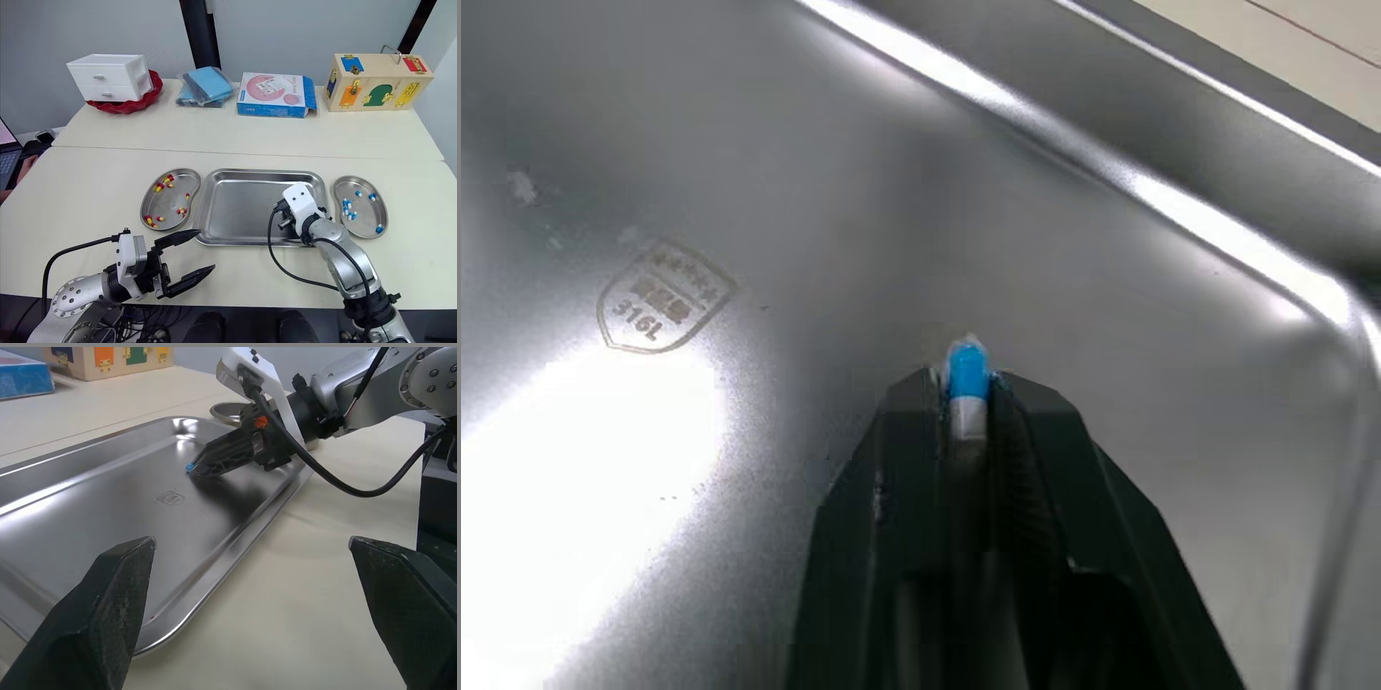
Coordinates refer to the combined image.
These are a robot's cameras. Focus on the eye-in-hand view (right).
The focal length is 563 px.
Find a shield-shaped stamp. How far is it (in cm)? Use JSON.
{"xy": [660, 295], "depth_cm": 10.8}
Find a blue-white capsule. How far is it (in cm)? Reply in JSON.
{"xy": [965, 374], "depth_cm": 10.0}
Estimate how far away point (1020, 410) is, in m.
0.08
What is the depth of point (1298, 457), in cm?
11.6
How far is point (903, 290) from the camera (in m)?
0.12
